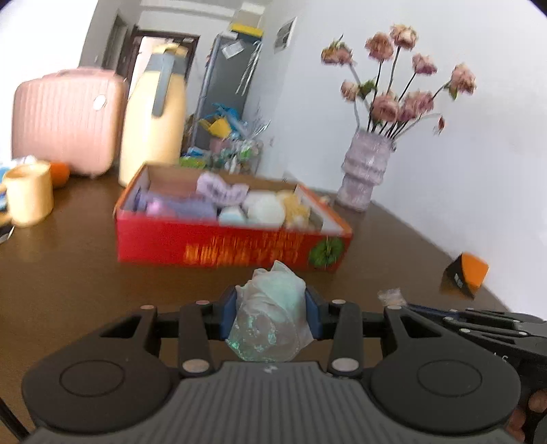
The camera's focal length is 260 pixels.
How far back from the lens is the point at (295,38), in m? 1.681 meters
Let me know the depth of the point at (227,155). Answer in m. 2.285 meters
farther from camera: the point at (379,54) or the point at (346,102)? the point at (346,102)
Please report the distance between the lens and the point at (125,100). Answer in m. 0.442 meters
